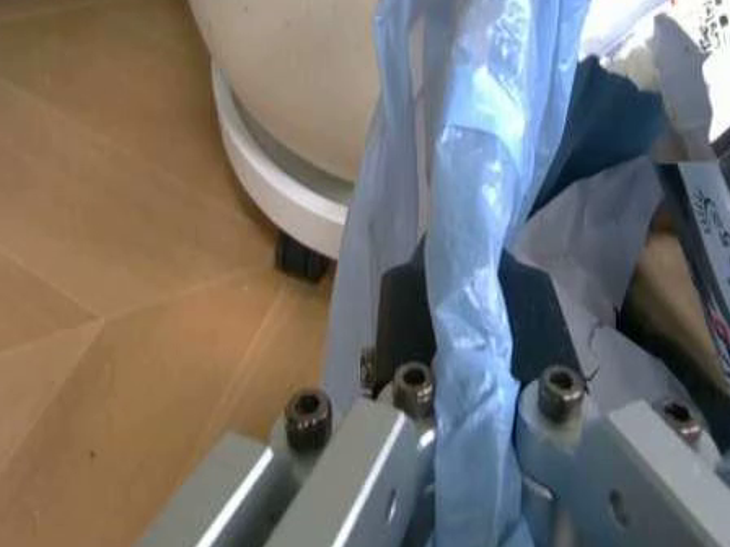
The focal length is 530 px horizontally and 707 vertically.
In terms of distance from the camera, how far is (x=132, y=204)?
61.2 cm

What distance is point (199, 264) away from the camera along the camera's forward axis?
57.9 centimetres

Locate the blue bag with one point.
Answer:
[458, 168]

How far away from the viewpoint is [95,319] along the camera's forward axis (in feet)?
1.80

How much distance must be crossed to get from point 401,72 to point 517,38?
0.153 feet

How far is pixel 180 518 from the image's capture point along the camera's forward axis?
76 millimetres

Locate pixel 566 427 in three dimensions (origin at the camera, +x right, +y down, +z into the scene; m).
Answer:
(0.035, 0.020, 0.088)

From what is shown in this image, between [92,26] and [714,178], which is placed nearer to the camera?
[714,178]

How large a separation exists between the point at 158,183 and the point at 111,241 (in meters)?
0.07

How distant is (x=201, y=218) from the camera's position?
0.60 m

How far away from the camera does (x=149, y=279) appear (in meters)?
0.57

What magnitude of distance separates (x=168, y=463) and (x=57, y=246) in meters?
0.23

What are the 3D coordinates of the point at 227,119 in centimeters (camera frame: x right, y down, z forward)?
(-13.3, -11.3, 52.7)

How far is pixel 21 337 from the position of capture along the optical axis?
21.20 inches

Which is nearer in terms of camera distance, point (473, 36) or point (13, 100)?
point (473, 36)

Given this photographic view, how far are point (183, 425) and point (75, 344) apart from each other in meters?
0.13

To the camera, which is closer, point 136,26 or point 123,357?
point 123,357

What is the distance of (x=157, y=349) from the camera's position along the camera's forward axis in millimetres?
536
